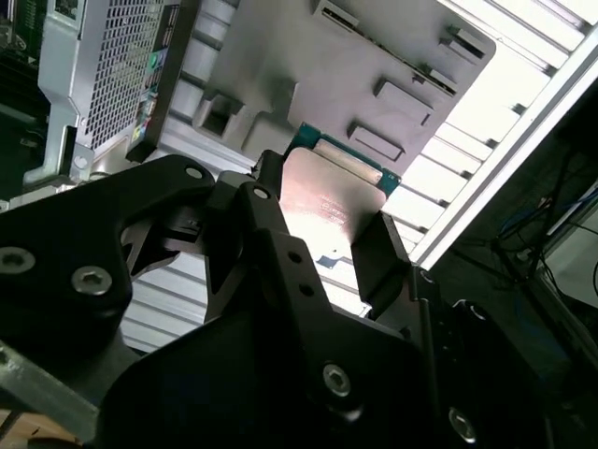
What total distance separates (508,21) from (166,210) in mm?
359

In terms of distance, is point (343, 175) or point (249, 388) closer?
point (249, 388)

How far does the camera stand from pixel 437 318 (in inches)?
3.67

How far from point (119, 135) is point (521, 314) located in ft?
5.89

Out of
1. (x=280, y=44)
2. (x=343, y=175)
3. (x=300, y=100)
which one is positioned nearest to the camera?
(x=343, y=175)

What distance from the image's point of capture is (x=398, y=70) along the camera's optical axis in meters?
0.34

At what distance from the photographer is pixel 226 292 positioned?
0.10m

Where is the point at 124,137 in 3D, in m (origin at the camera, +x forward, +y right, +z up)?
(0.317, -0.148, 0.073)

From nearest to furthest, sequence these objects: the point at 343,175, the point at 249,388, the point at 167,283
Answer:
the point at 249,388
the point at 343,175
the point at 167,283

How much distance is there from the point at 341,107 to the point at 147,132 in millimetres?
192

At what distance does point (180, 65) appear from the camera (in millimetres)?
334

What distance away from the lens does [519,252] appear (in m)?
1.38

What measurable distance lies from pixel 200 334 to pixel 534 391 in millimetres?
77

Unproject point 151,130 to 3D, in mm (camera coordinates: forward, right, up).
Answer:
(364, -143, 91)

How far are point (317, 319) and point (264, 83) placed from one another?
12.55 inches

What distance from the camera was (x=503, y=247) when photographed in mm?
1364

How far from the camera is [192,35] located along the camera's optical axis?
1.099 feet

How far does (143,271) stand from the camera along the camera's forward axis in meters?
0.10

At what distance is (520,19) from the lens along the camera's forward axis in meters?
0.32

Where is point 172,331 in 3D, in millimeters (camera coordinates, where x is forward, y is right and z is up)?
(545, -184, -161)

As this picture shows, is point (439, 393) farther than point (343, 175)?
No

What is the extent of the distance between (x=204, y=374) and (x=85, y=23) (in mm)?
197

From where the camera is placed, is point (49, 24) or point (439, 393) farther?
point (49, 24)
